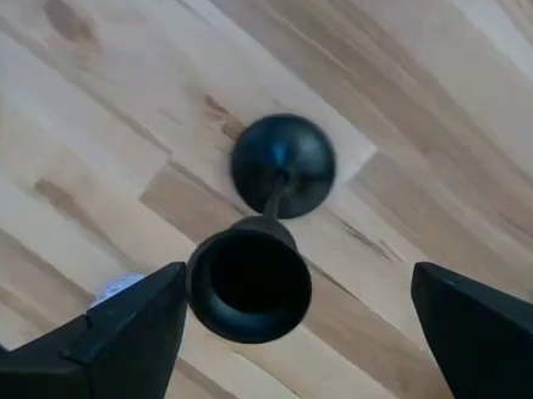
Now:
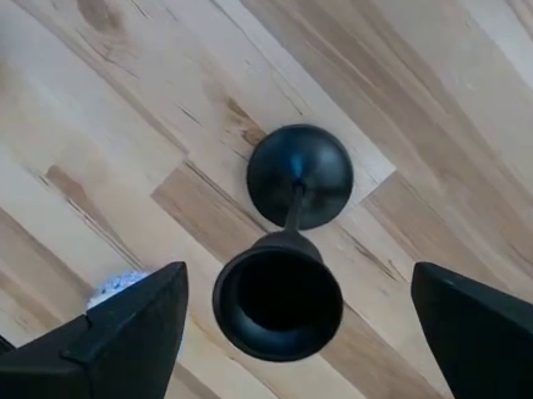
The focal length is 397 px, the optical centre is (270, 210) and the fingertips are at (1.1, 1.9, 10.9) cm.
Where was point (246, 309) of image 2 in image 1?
[220, 293]
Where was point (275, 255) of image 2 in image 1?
[242, 238]
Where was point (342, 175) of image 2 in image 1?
[325, 159]
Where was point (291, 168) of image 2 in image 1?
[273, 158]
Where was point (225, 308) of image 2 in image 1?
[198, 293]
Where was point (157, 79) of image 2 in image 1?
[133, 84]
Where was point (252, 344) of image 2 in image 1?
[227, 328]
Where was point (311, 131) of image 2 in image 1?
[289, 119]
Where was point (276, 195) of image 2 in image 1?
[263, 186]
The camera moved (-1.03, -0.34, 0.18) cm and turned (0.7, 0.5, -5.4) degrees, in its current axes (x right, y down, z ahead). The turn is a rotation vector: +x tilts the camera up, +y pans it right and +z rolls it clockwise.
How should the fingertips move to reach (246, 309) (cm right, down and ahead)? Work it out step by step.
In image 1: (220, 293)
Lens distortion: small
Without the rotation = (220, 293) rotated by (-0.7, -0.5, 5.4) degrees = (208, 293)
Shift in x = 208 - 246 = -38 px
Pixels from centre = 208 - 270 = -62 px
Depth = (focal length * move right - pixels from centre * move ahead) / shift = (397 * (-1.03) - (-62) * 0.18) / (-38) = (-408.91 - (-11.16)) / (-38) = -397.75 / (-38) = 10.5 cm
Right of the camera = (x - centre x) * depth / focal length = (246 - 270) * 10.5 / 397 = -0.6 cm
Down from the camera = (y - centre y) * depth / focal length = (309 - 210) * 10.5 / 397 = 2.6 cm
From the fingertips = (right, down, depth) - fingertips = (-0.6, 2.6, 10.5) - (1.1, 1.9, 10.9) = (-1.7, 0.7, -0.4) cm
Would the fingertips close on that exact spot? yes
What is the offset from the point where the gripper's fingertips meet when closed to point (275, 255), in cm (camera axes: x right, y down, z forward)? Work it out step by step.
In image 1: (242, 238)
Lens distortion: small
Without the rotation = (242, 238) rotated by (-0.7, -0.5, 5.4) degrees = (236, 240)
Shift in x = 236 - 275 = -39 px
Pixels from centre = 236 - 270 = -34 px
Depth = (focal length * move right - pixels from centre * move ahead) / shift = (397 * (-1.03) - (-34) * 0.18) / (-39) = (-408.91 - (-6.12)) / (-39) = -402.79 / (-39) = 10.3 cm
Right of the camera = (x - centre x) * depth / focal length = (275 - 270) * 10.3 / 397 = 0.1 cm
Down from the camera = (y - centre y) * depth / focal length = (255 - 210) * 10.3 / 397 = 1.2 cm
From the fingertips = (right, down, depth) - fingertips = (0.1, 1.2, 10.3) - (1.1, 1.9, 10.9) = (-1.0, -0.7, -0.6) cm
Would the fingertips close on that exact spot? yes
